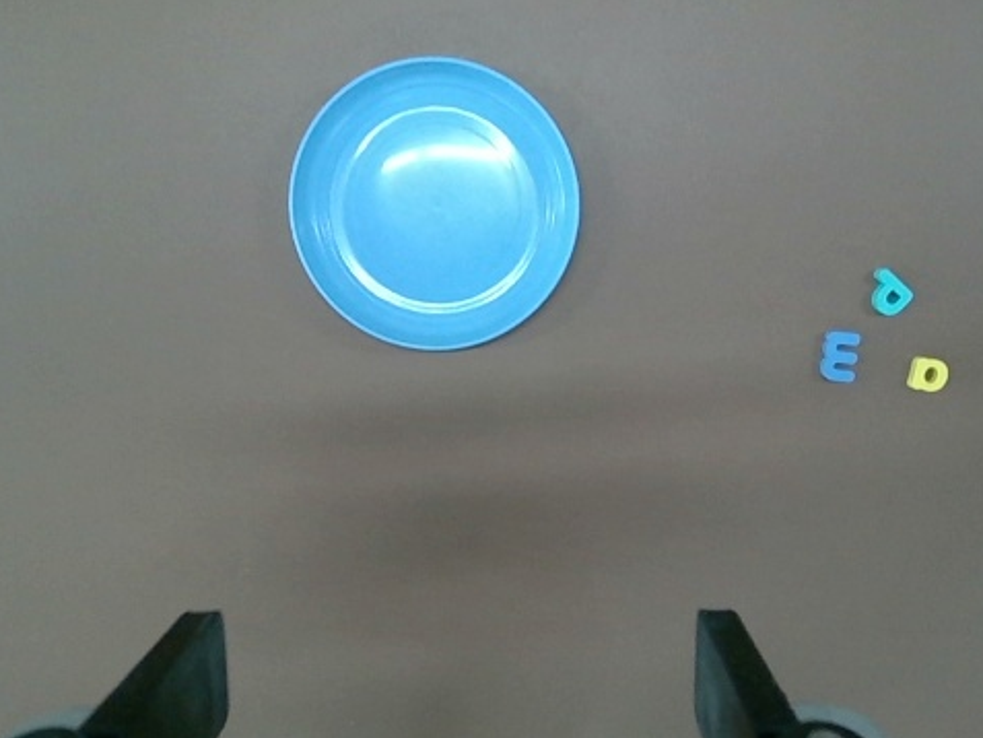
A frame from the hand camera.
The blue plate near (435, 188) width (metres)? 0.20 metres
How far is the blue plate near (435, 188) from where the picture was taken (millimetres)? 558 millimetres
